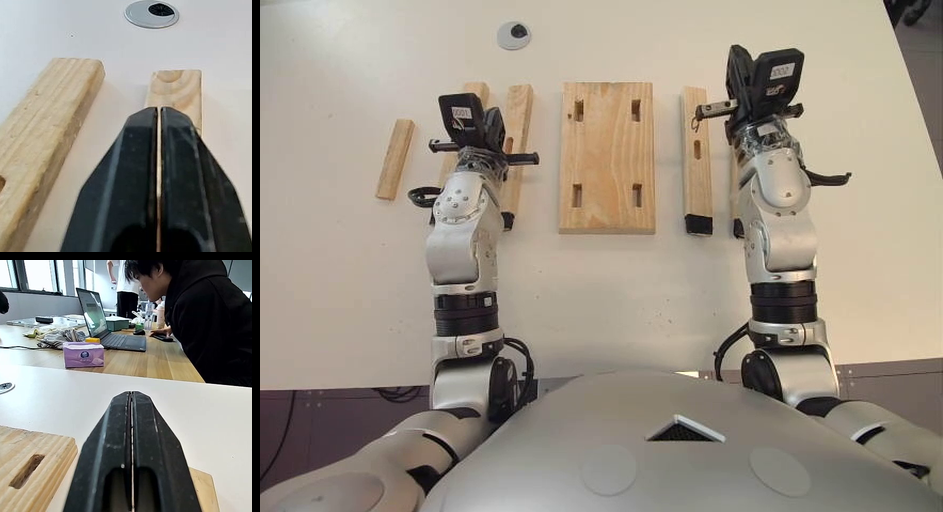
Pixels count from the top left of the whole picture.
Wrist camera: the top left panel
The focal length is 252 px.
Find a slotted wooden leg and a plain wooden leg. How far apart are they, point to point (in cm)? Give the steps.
Slotted wooden leg: at (21, 179), depth ~ 11.8 cm
Plain wooden leg: at (177, 90), depth ~ 14.7 cm
Gap across the image ~ 8.6 cm
Depth gap = 14.7 - 11.8 = 2.9 cm
Distance = sqrt(gap across the image**2 + depth gap**2) = sqrt(8.6**2 + 2.9**2) = 9.1 cm
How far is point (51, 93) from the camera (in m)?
0.157
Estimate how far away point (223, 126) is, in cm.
17.1
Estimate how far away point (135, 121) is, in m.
0.084
